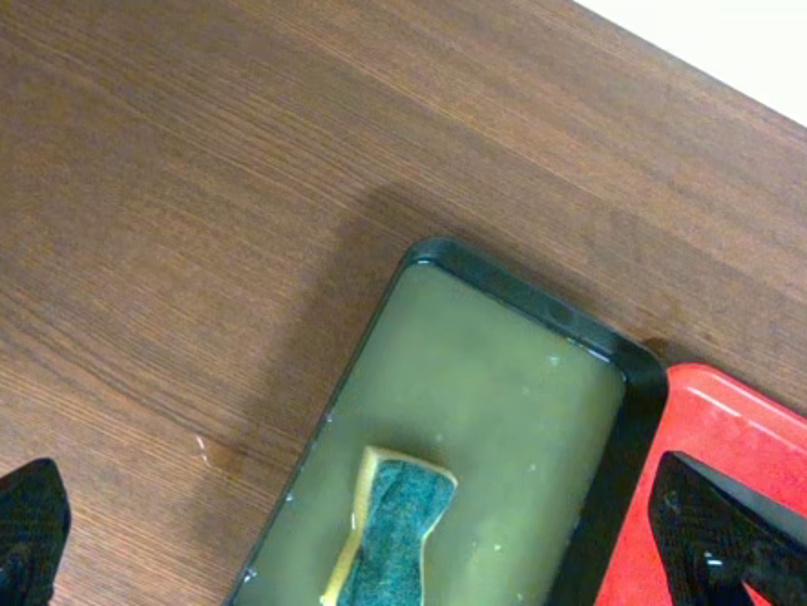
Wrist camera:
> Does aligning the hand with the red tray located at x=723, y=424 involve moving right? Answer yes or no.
Yes
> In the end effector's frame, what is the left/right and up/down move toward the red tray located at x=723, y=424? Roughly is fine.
0.25 m right; 0.20 m down
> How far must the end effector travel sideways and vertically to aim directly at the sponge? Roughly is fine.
0.02 m right; 0.19 m down
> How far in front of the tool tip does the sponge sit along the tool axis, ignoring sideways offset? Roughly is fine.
0.18 m
